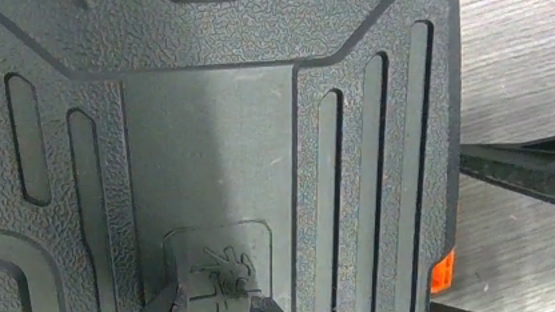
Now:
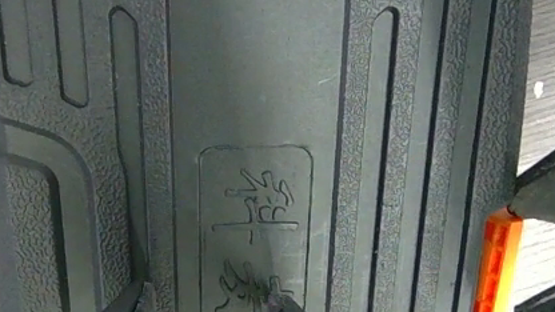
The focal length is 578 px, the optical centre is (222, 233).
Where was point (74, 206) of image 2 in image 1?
[49, 298]
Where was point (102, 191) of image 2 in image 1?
[77, 283]
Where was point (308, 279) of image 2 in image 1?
out of view
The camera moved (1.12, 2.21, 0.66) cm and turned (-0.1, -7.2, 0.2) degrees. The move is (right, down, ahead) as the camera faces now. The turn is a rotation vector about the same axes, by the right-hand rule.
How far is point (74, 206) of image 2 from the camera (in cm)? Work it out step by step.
Same point in image 1: (49, 298)
Lens distortion: small
Corrected for the turn = (49, 298) rotated by (0.1, 7.2, -0.2) degrees = (126, 296)
Disparity in y = 296 - 206 = 90 px
Pixels from centre = 296 - 233 = 63 px
Depth = (focal length × move down - pixels from centre × move ahead) / disparity = (578 × 2.21 - 63 × 0.66) / 90 = (1277.38 - 41.58) / 90 = 1235.8 / 90 = 13.7 cm
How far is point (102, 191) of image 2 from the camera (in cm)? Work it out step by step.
Same point in image 1: (77, 283)
Lens distortion: small
Corrected for the turn = (77, 283) rotated by (0.1, 7.2, -0.2) degrees = (152, 281)
Disparity in y = 281 - 191 = 90 px
Pixels from centre = 281 - 233 = 48 px
Depth = (focal length × move down - pixels from centre × move ahead) / disparity = (578 × 2.21 - 48 × 0.66) / 90 = (1277.38 - 31.68) / 90 = 1245.7 / 90 = 13.8 cm
